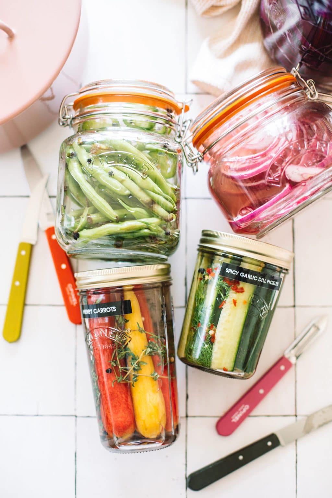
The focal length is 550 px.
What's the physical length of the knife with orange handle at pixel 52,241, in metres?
Roughly 0.198 m.
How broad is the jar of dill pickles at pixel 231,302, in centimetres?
Just about 7.9 cm.
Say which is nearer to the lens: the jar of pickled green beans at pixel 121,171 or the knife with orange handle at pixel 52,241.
The jar of pickled green beans is the nearer one.
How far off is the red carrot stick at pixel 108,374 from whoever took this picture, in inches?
19.7 in.
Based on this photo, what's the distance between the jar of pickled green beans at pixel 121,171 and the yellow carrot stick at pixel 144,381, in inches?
Best guess: 7.4 in.
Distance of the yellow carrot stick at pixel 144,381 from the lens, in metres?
Around 0.501 m.
